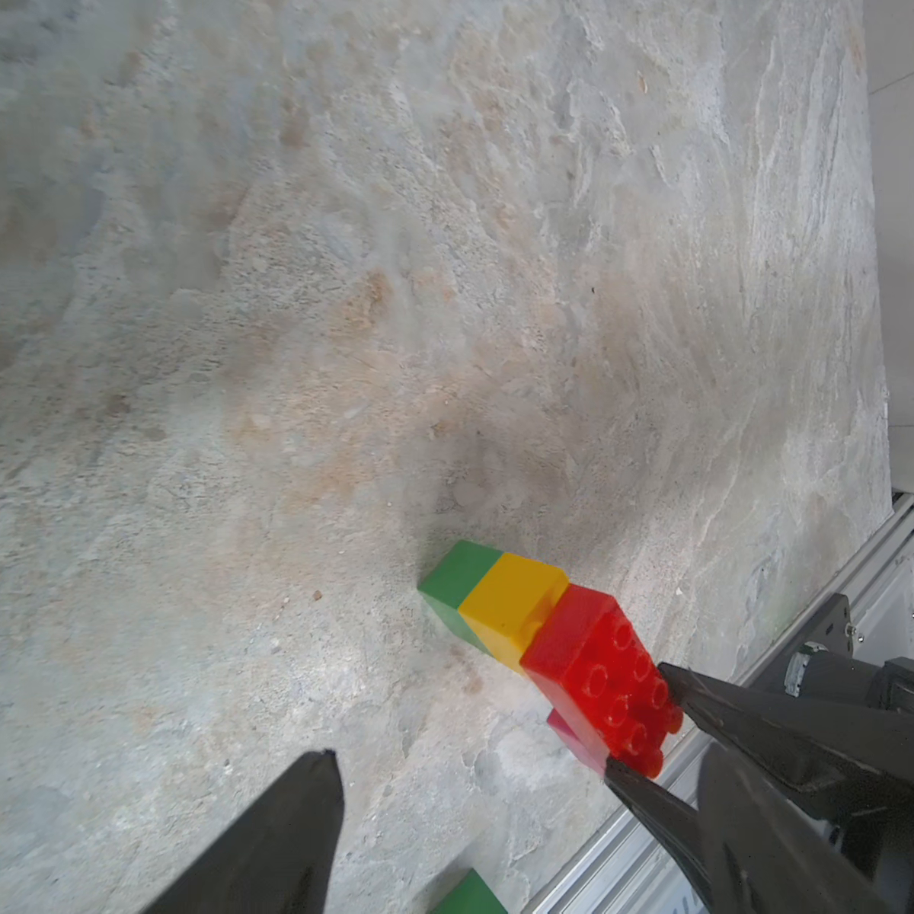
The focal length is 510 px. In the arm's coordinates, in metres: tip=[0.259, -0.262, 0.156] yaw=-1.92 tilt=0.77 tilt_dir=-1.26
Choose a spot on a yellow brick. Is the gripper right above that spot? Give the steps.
Yellow brick: pixel (509, 606)
Where the gripper would land: (309, 604)
Offset right in the picture ≈ 0.057 m
Offset up in the picture ≈ 0.003 m
Picture right, in the arm's axes = (cos(yaw), sin(yaw)) = (cos(-1.92), sin(-1.92)) = (-0.342, -0.940)
Picture up, in the arm's axes = (-sin(yaw), cos(yaw)) = (0.940, -0.342)
Move = offset right × picture right + offset up × picture up = 0.057 × (-0.342, -0.940) + 0.003 × (0.940, -0.342) = (-0.017, -0.055) m
Target = tip + move = (0.259, -0.262) + (-0.017, -0.055) = (0.242, -0.317) m
Length of the move = √((-0.017)² + (-0.055)²) = 0.058 m
Lined up (within 0.02 m)? 0.058 ≥ 0.02, so no
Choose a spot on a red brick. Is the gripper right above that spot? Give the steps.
Red brick: pixel (596, 682)
Where the gripper would land: (309, 604)
Offset right in the picture ≈ 0.063 m
Offset up in the picture ≈ -0.014 m
Picture right, in the arm's axes = (cos(yaw), sin(yaw)) = (cos(-1.92), sin(-1.92)) = (-0.342, -0.940)
Picture up, in the arm's axes = (-sin(yaw), cos(yaw)) = (0.940, -0.342)
Move = offset right × picture right + offset up × picture up = 0.063 × (-0.342, -0.940) + (-0.014) × (0.940, -0.342) = (-0.035, -0.054) m
Target = tip + move = (0.259, -0.262) + (-0.035, -0.054) = (0.224, -0.316) m
Length of the move = √((-0.035)² + (-0.054)²) = 0.064 m
Lined up (within 0.02 m)? 0.064 ≥ 0.02, so no
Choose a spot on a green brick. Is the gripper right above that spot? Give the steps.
Green brick: pixel (457, 576)
Where the gripper would land: (309, 604)
Offset right in the picture ≈ 0.057 m
Offset up in the picture ≈ 0.006 m
Picture right, in the arm's axes = (cos(yaw), sin(yaw)) = (cos(-1.92), sin(-1.92)) = (-0.342, -0.940)
Picture up, in the arm's axes = (-sin(yaw), cos(yaw)) = (0.940, -0.342)
Move = offset right × picture right + offset up × picture up = 0.057 × (-0.342, -0.940) + 0.006 × (0.940, -0.342) = (-0.014, -0.056) m
Target = tip + move = (0.259, -0.262) + (-0.014, -0.056) = (0.245, -0.318) m
Length of the move = √((-0.014)² + (-0.056)²) = 0.058 m
Lined up (within 0.02 m)? 0.058 ≥ 0.02, so no
